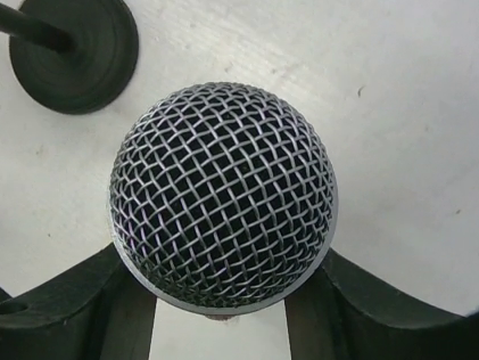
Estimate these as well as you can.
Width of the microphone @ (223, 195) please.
0.052 m
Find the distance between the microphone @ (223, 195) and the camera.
0.089 m
